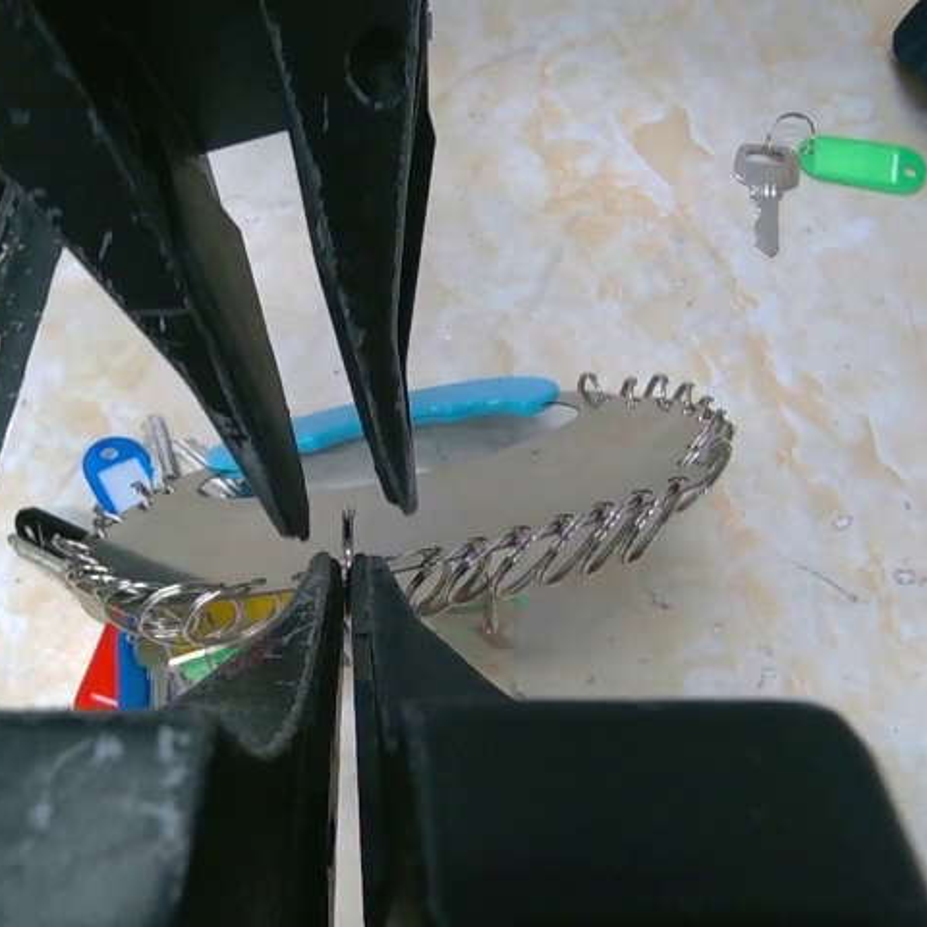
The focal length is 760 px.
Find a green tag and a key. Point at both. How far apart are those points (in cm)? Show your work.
Green tag: pixel (873, 165), depth ≈ 29.6 cm
Key: pixel (767, 168), depth ≈ 30.1 cm
Difference in the image plane ≈ 4.0 cm
Depth difference = 30.1 − 29.6 = 0.5 cm
Total distance = √(difference in the image plane² + depth difference²) = √(4.0² + 0.5²) = 4.0 cm
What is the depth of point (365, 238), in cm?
10.7
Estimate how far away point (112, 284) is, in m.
0.108
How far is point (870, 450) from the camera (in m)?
0.255
